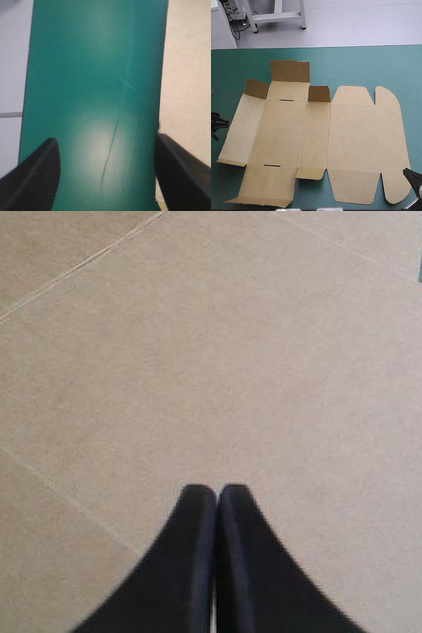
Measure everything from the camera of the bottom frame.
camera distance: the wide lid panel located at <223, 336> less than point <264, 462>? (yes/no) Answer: no
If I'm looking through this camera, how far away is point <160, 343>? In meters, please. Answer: 0.349
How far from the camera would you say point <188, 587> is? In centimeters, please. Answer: 8.4
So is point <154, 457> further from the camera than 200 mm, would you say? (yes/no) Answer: yes
